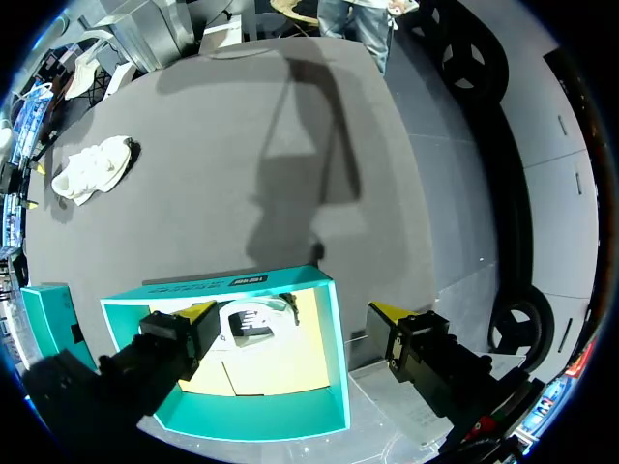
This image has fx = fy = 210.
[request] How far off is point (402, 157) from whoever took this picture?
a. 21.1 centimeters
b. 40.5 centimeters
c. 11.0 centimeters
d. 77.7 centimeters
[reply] b. 40.5 centimeters
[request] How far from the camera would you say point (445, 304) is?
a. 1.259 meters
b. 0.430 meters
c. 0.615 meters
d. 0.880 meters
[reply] a. 1.259 meters
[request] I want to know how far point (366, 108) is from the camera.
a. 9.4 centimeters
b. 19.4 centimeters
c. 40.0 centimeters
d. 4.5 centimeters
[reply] c. 40.0 centimeters
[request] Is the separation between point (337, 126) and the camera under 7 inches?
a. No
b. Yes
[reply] a. No
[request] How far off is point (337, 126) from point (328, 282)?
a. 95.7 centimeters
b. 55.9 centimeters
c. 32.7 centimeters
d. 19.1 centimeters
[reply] c. 32.7 centimeters
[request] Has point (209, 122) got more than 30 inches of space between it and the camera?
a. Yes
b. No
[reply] b. No
